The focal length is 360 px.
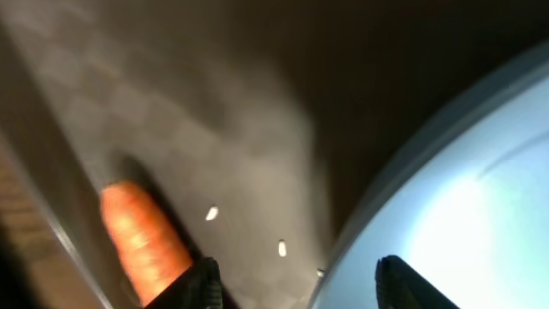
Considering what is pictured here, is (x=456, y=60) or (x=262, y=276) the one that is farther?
(x=262, y=276)

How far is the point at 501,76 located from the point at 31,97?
151 mm

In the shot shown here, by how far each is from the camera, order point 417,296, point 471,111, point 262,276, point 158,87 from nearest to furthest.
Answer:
point 417,296 < point 471,111 < point 158,87 < point 262,276

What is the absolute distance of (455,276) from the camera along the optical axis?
0.13 meters

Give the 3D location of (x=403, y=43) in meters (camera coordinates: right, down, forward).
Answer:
(0.037, -0.031, 0.099)

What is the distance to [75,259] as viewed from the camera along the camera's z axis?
16.7 centimetres

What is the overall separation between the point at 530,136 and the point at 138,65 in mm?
121

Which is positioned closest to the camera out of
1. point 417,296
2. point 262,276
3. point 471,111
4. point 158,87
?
point 417,296

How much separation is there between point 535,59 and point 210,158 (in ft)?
0.34

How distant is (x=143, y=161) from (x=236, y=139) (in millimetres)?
37

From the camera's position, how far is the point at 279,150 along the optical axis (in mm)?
121

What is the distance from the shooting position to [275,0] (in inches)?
3.97

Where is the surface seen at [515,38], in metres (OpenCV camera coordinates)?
(0.066, -0.032, 0.093)

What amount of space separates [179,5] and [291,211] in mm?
77

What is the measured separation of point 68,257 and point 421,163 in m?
0.16

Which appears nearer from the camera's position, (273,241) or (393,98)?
(393,98)

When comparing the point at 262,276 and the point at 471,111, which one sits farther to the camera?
the point at 262,276

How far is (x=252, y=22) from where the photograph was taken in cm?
10.5

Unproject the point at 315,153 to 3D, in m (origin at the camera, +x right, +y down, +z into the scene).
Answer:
(0.014, 0.000, 0.120)

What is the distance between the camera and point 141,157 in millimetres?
133

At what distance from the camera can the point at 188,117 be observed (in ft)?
0.40

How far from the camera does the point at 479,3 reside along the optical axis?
0.09 meters

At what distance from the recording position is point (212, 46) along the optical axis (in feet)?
0.36
